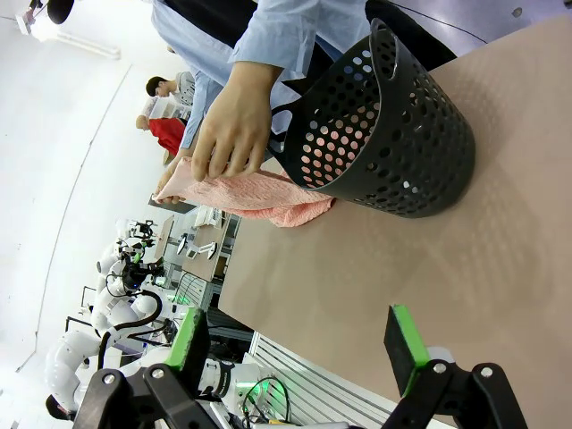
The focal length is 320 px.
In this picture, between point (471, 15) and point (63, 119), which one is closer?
point (471, 15)

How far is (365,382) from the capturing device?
1.506 feet

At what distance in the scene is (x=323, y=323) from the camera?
613 mm

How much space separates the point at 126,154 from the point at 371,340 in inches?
138.57

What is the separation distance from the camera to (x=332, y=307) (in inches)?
23.85

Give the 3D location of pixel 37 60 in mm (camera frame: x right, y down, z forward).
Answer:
(-3053, -1957, 2713)

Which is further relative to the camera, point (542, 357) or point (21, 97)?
point (21, 97)

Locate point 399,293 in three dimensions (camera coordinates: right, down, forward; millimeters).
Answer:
(174, 112, 471)

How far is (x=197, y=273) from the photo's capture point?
2.249 meters

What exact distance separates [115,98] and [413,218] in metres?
3.789

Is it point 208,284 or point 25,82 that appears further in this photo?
point 25,82

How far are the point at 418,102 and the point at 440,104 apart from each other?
0.044 meters

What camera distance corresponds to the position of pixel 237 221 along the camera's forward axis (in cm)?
212.0

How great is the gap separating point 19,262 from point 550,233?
3.966 metres

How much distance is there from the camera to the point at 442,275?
0.412m

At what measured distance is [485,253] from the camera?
0.360 meters

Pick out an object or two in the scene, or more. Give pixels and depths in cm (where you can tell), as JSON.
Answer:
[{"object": "towel", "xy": [260, 197]}, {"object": "basket", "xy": [380, 125], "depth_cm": 31.1}]

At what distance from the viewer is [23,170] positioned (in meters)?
2.671
